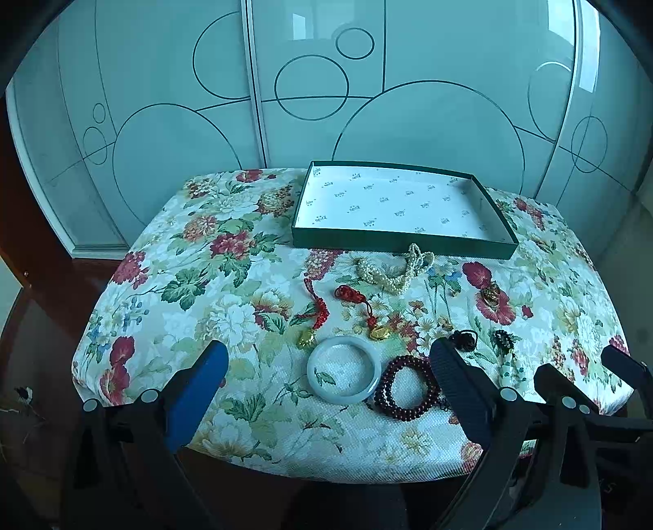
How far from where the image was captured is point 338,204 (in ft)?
1.312

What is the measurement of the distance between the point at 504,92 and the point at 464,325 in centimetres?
49.5

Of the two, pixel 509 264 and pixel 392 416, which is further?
pixel 509 264

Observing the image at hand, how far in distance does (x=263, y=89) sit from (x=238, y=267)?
37.9cm

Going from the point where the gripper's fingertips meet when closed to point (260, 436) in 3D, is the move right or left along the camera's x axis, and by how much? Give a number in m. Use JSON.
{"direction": "left", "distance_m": 0.061}

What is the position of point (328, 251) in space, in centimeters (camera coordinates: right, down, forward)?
(-0.1, -2.8, 33.1)

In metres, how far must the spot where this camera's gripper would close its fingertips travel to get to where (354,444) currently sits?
0.124

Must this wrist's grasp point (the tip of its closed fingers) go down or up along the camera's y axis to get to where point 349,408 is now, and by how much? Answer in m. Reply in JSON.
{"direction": "down", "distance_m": 0.086}

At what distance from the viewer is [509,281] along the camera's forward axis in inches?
11.37

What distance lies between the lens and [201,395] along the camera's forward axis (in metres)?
0.080

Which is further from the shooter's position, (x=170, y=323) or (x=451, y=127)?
(x=451, y=127)

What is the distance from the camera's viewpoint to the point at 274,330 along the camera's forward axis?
25.5 cm

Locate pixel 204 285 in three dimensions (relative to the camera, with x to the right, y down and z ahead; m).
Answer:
(-0.163, 0.016, 0.297)

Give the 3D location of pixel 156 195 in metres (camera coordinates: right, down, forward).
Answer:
(-0.541, -0.241, 0.617)

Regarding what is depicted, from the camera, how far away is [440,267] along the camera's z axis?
0.309 meters

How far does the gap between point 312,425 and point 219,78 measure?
0.616 m

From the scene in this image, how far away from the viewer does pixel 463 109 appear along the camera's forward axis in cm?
38.1

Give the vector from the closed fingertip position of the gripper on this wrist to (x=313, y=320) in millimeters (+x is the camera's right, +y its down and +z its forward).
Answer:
(-17, 16, 132)

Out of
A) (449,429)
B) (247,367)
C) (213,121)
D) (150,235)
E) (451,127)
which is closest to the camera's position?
(449,429)

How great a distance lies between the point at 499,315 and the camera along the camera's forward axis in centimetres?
25.5

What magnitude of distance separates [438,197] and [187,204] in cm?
48.8

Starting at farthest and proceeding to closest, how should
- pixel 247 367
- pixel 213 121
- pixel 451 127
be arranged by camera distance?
pixel 213 121 > pixel 451 127 > pixel 247 367

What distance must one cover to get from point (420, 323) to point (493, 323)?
0.098 m

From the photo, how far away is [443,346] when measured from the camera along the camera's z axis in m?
0.100

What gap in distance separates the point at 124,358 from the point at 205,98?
0.530 m

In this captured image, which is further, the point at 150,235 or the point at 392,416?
the point at 150,235

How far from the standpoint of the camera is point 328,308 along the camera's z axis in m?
0.272
